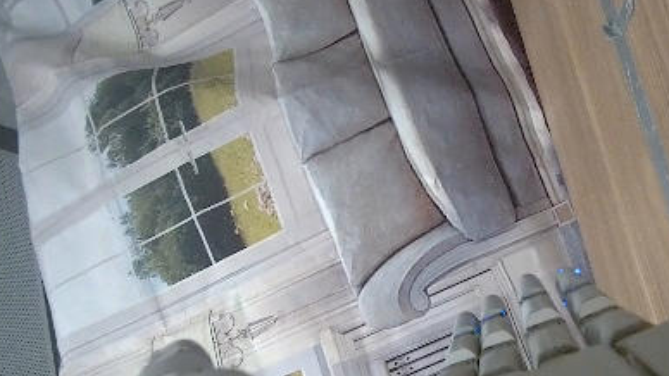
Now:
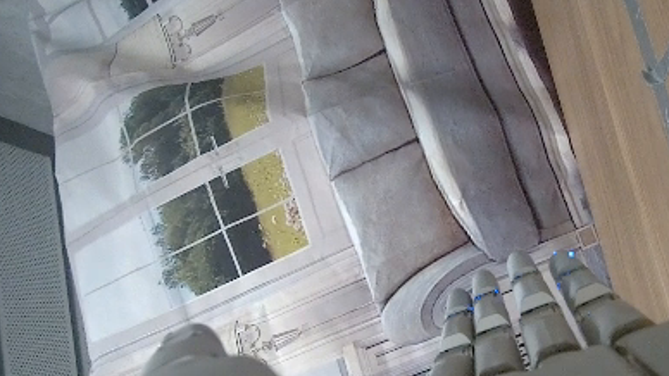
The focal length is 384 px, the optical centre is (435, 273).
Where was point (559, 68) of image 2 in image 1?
[531, 41]
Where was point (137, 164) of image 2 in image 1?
[103, 152]
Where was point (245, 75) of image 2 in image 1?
[214, 58]
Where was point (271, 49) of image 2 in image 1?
[241, 32]
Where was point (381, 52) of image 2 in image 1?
[353, 32]
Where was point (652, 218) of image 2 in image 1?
[621, 183]
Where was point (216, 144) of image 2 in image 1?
[185, 128]
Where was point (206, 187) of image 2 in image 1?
[175, 173]
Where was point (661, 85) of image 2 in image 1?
[621, 38]
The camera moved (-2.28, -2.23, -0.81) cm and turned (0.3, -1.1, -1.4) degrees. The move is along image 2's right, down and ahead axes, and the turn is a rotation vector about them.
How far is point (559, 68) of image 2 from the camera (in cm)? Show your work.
In image 1: (531, 41)
Lens distortion: small, but non-square pixels can throw off triangulation
Depth by eye ~ 52.4 cm
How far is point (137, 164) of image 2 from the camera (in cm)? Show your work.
In image 1: (103, 152)
Lens distortion: small, but non-square pixels can throw off triangulation
Depth by eye ~ 64.7 cm
